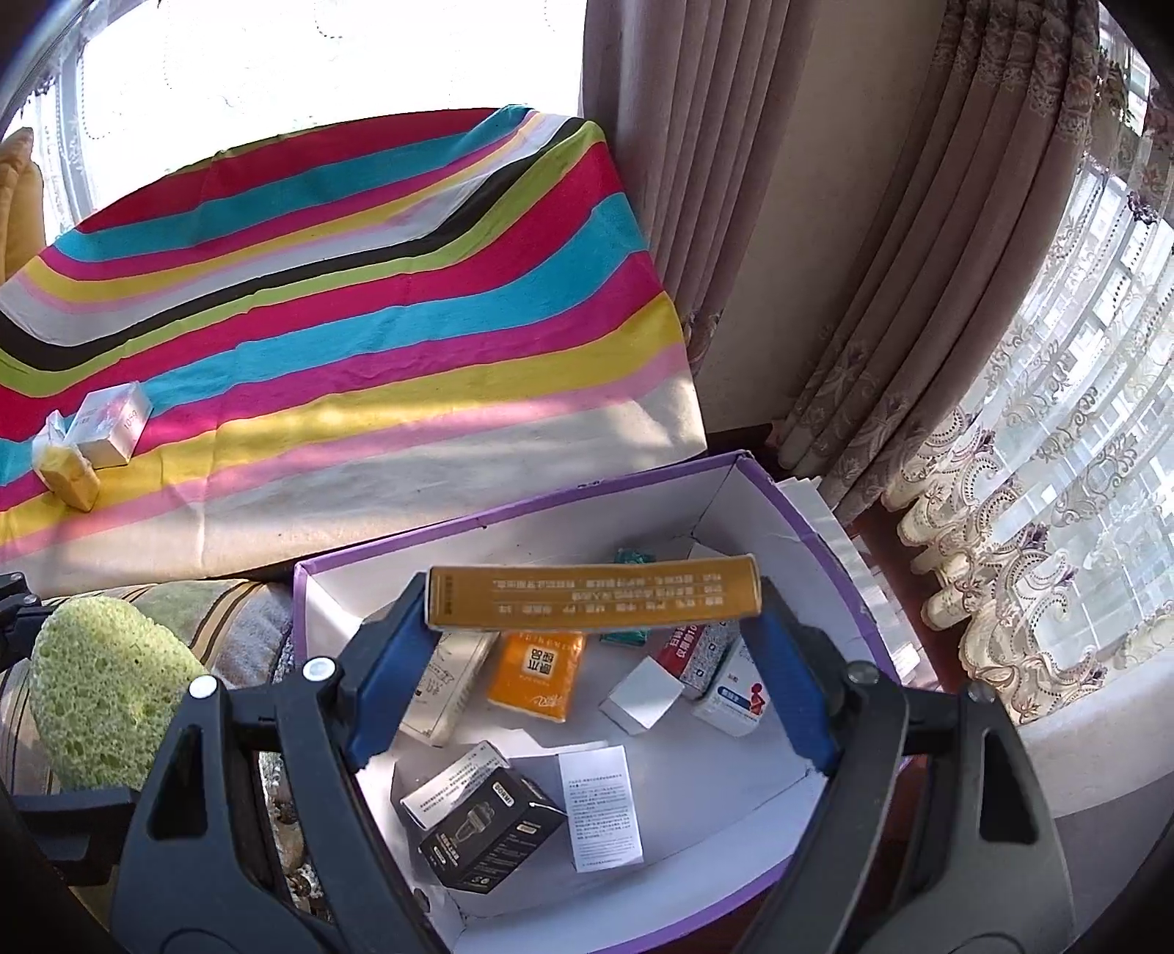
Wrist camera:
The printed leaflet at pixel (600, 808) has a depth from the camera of 8.2 in.
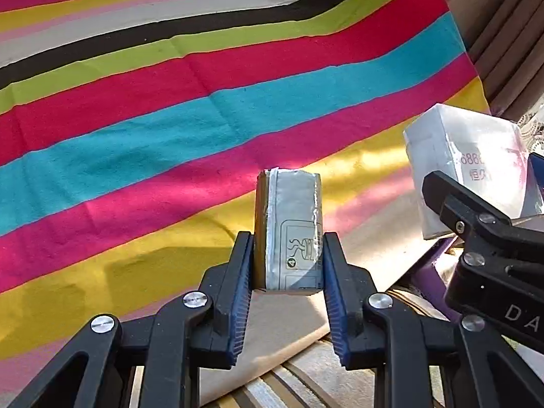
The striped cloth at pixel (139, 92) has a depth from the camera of 10.5 in.
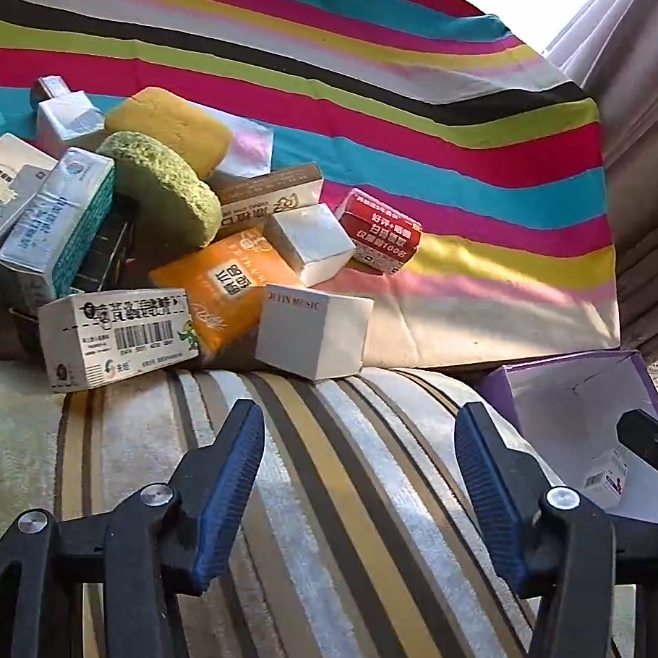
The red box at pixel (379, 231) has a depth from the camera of 11.4 in.
